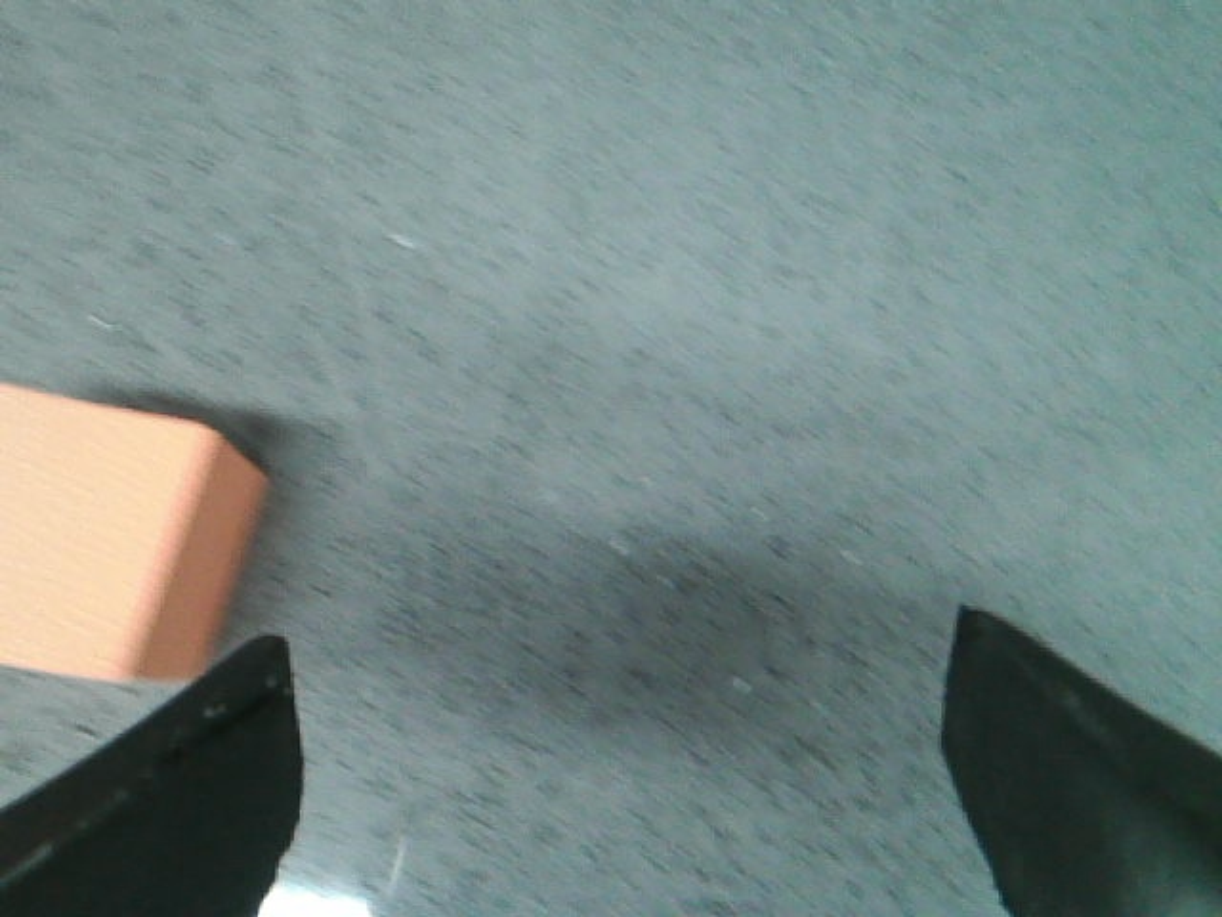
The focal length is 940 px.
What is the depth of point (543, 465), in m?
0.29
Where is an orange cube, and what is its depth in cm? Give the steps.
Pixel: (128, 507)
Edges: (95, 676), (137, 412)
Size in the image = √((137 - 95)² + (676 - 412)²) = 267 px
Actual size ≈ 5.7 cm
Depth = focal length · actual size / size in the image = 940 · 5.7 / 267 = 20.1 cm
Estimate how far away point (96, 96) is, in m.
0.29
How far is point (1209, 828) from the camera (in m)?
0.07
